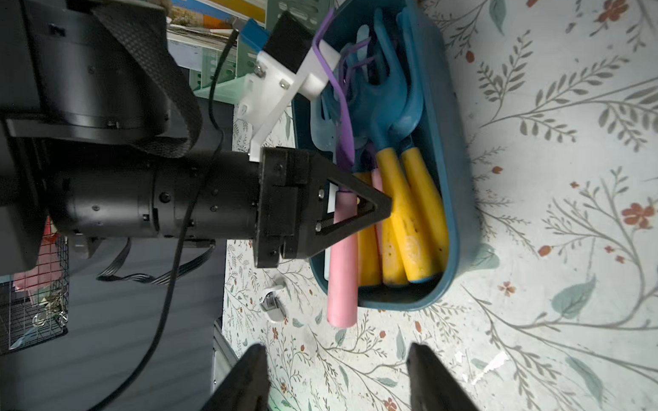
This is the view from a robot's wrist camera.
Input: depth from camera for the surface at (291,235)
Output: 0.180 m
Input: What is the distance between the camera and the surface at (600,399)?
Output: 0.174 m
Input: If I'm looking through this camera, how far away is the surface at (576,403)?
Output: 0.183 m
